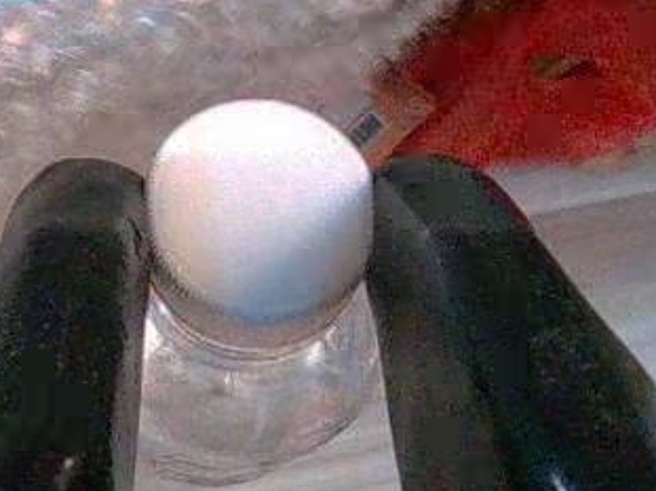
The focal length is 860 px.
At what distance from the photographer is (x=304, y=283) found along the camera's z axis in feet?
0.303

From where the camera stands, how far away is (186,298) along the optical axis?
9.2 cm

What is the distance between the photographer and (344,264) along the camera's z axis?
0.310ft

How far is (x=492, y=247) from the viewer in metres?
0.079

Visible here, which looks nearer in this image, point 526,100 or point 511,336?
point 511,336

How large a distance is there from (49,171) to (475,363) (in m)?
0.050

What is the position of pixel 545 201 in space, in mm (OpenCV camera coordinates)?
(103, -23, 435)

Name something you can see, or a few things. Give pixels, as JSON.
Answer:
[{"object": "small clear bottle", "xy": [256, 338]}]

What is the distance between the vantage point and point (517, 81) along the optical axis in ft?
1.284

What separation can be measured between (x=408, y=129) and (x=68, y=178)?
0.307 metres

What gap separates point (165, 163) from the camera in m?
0.094

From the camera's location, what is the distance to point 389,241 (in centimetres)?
9.4

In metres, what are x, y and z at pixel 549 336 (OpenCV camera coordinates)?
(0.017, 0.007, 0.070)

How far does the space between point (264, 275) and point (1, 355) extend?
0.034 m

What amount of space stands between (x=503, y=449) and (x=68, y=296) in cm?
3.5

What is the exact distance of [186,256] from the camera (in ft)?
0.297
